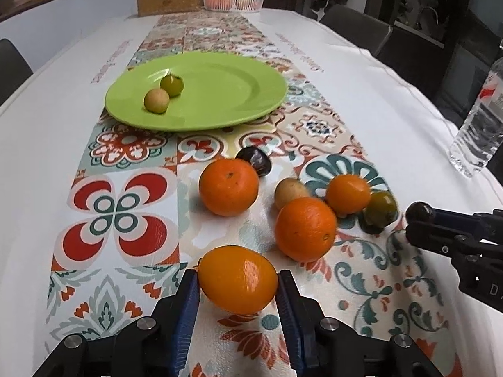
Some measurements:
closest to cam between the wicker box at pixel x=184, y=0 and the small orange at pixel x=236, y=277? the small orange
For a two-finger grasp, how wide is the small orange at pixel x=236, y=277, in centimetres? about 3.8 cm
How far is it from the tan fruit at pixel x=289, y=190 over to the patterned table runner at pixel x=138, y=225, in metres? about 0.109 m
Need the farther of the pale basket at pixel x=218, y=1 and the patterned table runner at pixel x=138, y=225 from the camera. the pale basket
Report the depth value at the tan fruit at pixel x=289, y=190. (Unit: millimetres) about 169 mm
